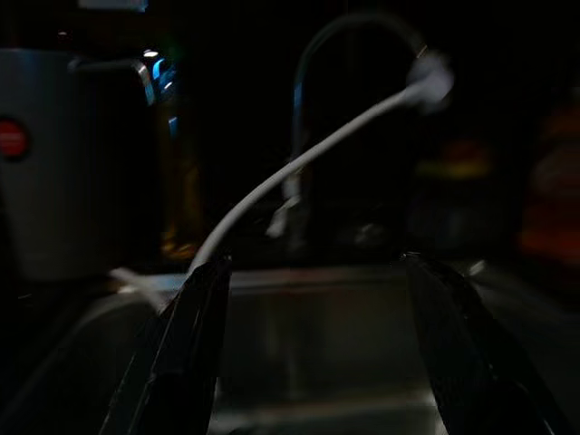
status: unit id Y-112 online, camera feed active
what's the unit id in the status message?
it's Y-112
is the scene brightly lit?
no, it's very dark.
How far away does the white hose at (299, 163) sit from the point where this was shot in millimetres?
388 mm or so.
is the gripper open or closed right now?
it's open
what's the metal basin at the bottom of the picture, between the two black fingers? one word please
sink
